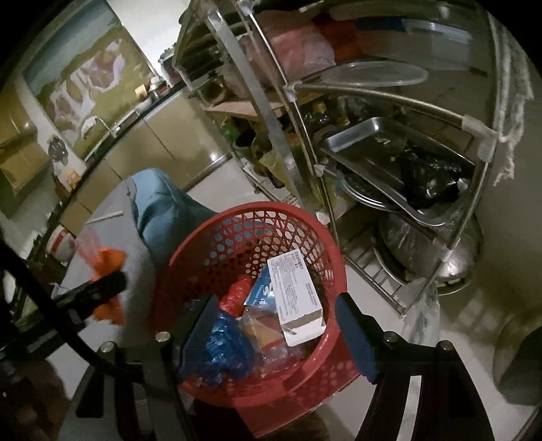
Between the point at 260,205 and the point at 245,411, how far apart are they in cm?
30.8

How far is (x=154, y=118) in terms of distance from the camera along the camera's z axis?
1119 mm

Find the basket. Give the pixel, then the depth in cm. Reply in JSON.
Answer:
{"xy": [237, 220], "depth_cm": 28.9}

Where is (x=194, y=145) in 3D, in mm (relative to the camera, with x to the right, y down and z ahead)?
(-608, -710, 1392)

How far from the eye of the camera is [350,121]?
0.588 meters

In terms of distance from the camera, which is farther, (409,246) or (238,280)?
(409,246)

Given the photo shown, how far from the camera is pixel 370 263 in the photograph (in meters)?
0.666

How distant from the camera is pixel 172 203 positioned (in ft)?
1.035

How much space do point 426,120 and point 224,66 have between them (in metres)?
0.603

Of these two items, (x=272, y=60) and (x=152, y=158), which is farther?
(x=152, y=158)

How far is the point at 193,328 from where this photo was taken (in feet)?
0.264

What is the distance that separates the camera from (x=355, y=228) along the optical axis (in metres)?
0.717

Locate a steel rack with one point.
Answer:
[484, 145]

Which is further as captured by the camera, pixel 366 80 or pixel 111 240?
pixel 111 240

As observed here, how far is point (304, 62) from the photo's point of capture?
1.048 ft

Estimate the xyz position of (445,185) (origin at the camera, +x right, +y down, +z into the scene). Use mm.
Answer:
(272, -84, 239)

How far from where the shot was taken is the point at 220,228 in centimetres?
29.3

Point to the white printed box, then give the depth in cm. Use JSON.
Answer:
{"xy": [296, 292], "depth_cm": 21.9}

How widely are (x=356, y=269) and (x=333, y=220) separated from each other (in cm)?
22.5

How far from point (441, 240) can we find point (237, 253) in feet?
1.030
